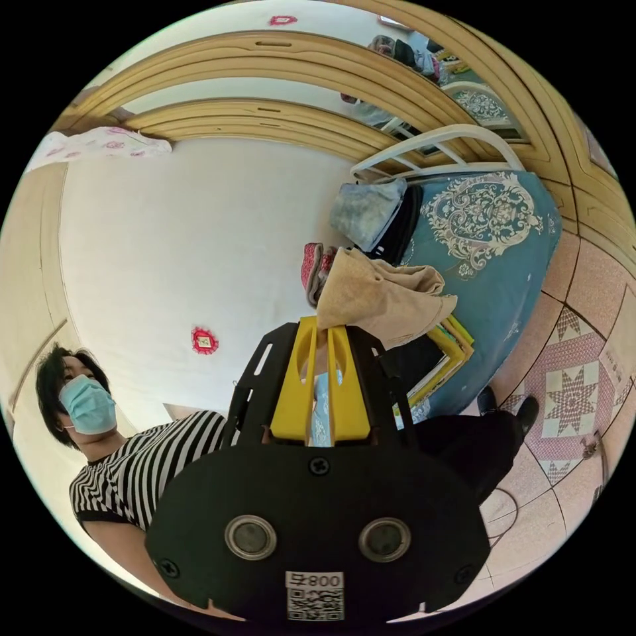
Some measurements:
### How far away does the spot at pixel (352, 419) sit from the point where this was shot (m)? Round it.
0.06 m.

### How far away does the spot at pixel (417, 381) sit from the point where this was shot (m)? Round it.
0.60 m.

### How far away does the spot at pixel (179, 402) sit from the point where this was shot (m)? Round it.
1.87 m.

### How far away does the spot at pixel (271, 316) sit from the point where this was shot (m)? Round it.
1.52 m.

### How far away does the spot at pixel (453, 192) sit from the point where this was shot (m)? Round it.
0.54 m.

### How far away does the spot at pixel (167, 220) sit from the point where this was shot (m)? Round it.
0.89 m.

